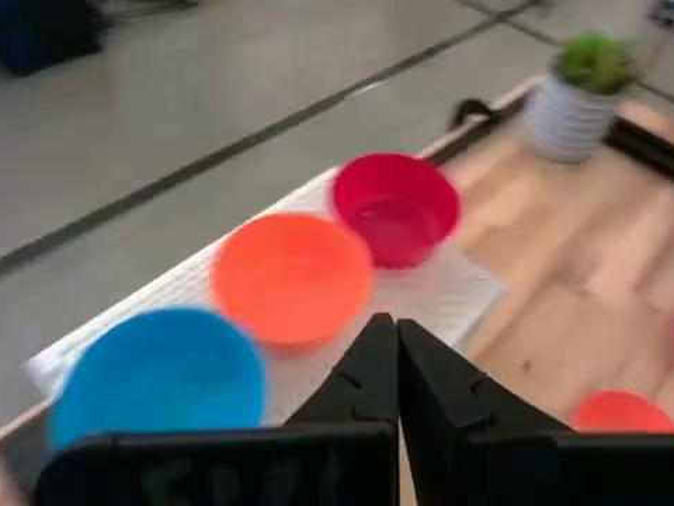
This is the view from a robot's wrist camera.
1. I need to know which is nearer the camera, pixel x=11, y=214 or pixel x=320, y=79.
pixel x=11, y=214
2. I need to know which is nearer the camera, pixel x=299, y=35 or pixel x=426, y=461.
pixel x=426, y=461
3. I need to know which is nearer the camera, pixel x=103, y=367 or pixel x=246, y=149.
pixel x=103, y=367
4. Depth of pixel x=520, y=214 from the viewer in metres? Leave out the unit.
0.57
5. Give an estimate of the distance between pixel x=246, y=149 and pixel x=11, y=214. Answer in metres. Leave out the unit.
0.79
6. Roughly how far is pixel x=426, y=461 from pixel x=103, y=367 in the actual scene in metres? Leave out the unit.
0.26
